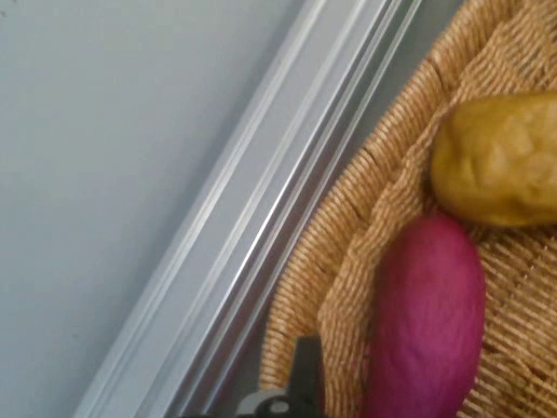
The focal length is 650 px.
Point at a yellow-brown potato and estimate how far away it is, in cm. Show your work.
Location: (535, 159)
Endpoints: (542, 94), (551, 222)
Apparent span = √((551 − 542)² + (222 − 94)²) = 128 px
Real span ≈ 5.1 cm
Distance from the camera = focal length × real span ÷ apparent span = 650 × 5.1 ÷ 128 = 25.9 cm
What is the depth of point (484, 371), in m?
0.28
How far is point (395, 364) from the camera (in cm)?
24.8
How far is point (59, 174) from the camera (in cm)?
39.8
